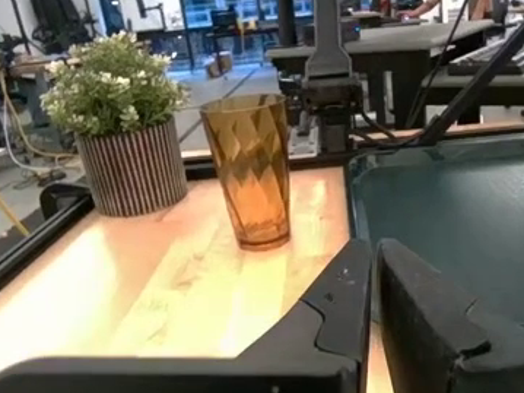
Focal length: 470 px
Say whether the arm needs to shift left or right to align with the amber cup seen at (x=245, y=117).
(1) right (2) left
2
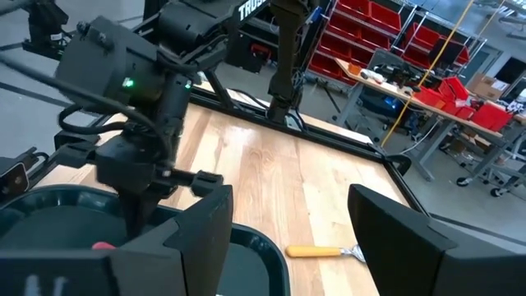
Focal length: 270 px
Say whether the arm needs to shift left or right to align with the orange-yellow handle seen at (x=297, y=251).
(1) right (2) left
1
